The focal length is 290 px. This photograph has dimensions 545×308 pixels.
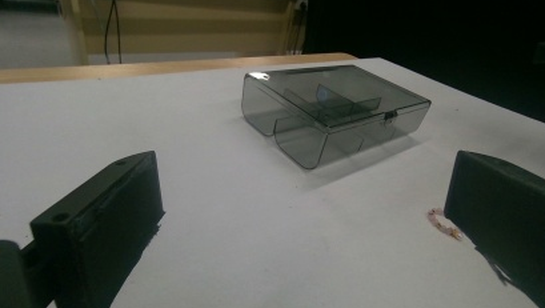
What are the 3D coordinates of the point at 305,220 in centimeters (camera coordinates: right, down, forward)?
(2.4, 4.9, 21.2)

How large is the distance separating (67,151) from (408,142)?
0.355 meters

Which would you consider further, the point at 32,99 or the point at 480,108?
the point at 480,108

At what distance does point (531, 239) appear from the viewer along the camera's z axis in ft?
0.221

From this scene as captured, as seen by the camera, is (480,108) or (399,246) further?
(480,108)

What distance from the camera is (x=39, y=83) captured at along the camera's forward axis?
0.317m

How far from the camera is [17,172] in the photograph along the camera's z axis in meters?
0.202

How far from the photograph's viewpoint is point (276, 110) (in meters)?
0.272

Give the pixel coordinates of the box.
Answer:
(335, 112)

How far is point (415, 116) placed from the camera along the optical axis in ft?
1.074

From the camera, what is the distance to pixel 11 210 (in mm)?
176

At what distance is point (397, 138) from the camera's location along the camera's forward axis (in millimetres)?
343

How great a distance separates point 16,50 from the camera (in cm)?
195.9

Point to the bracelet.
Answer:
(444, 222)

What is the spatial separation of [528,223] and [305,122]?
0.609 feet

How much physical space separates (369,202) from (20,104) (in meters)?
0.338

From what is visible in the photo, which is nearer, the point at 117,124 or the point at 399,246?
the point at 399,246

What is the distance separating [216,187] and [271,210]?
1.84 inches

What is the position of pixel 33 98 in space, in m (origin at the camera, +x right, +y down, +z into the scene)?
(-0.242, -0.057, 0.291)
